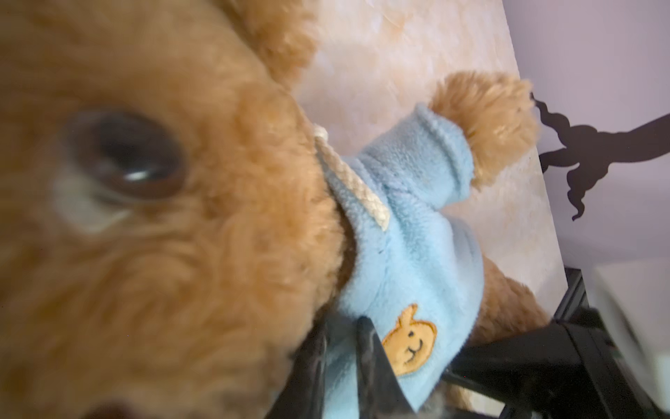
Q1. To grab the hoodie seen at (409, 254), do I steer left or right? Not visible? Then just say "None".
A1. Right, that's it.

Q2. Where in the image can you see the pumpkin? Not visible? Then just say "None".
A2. None

